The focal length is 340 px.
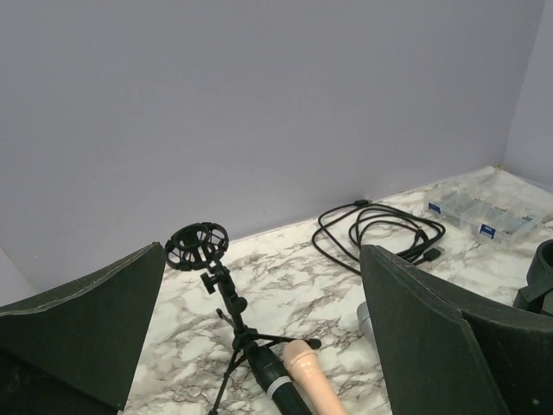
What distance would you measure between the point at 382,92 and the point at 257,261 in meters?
0.444

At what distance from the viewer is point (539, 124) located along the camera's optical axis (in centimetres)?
79.8

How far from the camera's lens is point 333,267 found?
0.676m

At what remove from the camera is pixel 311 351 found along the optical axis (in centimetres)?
48.6

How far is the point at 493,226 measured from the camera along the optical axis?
0.700 m

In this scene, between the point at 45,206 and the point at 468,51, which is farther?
the point at 468,51

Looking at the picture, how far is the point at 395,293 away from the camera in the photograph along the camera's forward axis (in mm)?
107

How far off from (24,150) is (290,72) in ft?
1.610

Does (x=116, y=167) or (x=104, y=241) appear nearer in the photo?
(x=116, y=167)

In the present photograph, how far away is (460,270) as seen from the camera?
0.626 m

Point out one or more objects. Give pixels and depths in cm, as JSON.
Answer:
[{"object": "tripod stand", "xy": [232, 303], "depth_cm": 44.5}, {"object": "black microphone", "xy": [275, 379], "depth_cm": 46.0}]

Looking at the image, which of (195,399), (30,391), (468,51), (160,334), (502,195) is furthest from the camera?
(502,195)

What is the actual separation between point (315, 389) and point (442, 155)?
662 millimetres

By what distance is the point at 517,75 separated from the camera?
0.790m

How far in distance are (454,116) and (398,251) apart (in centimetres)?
36.8

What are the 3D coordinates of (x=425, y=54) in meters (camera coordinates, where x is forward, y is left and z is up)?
(0.695, -0.304, 0.327)

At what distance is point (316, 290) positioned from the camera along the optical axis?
2.083ft

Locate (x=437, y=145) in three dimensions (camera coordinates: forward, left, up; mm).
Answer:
(828, -391, 162)
